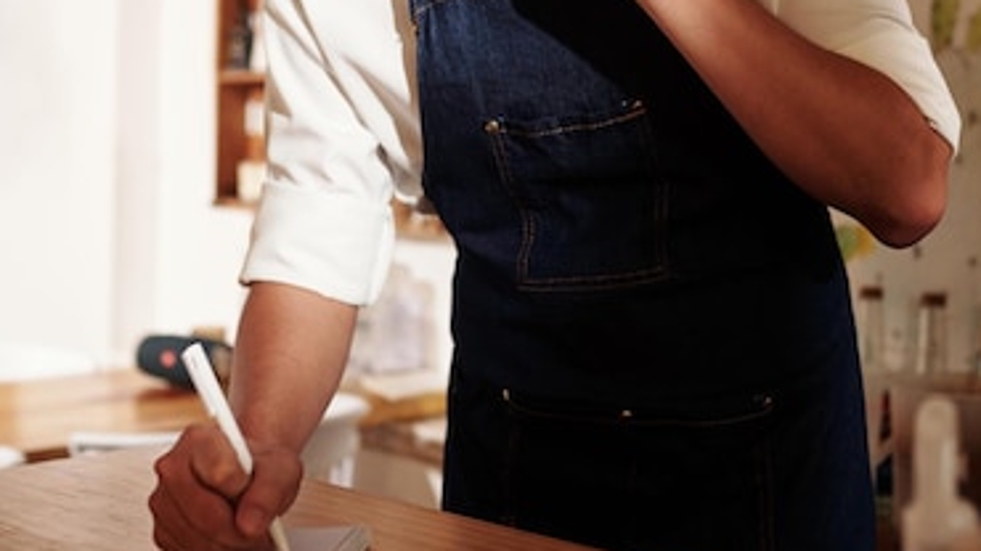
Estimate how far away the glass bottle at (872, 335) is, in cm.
303.9
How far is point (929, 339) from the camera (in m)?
2.90
